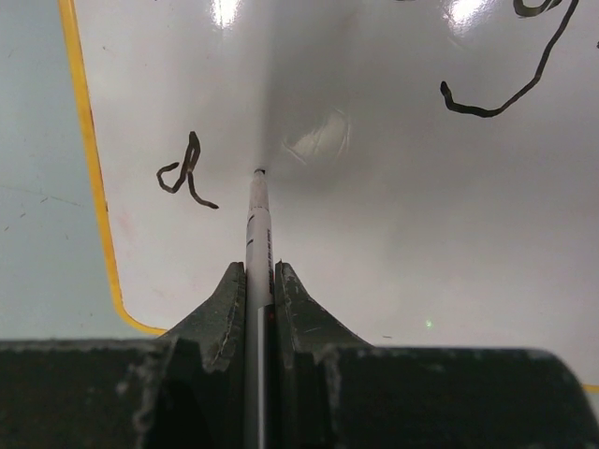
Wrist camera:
* **measured depth of the surface at (500,60) (inches):** 6
* **the surface at (586,321) distance from lens (inches):** 10
* **depth reading for the surface at (310,96) (inches):** 7
* **3D distance between the surface at (500,60) and the surface at (310,96) (inches):** 3
* **depth to the surface at (289,149) (inches):** 7
* **the surface at (131,127) or the surface at (123,26) farther away:** surface at (131,127)
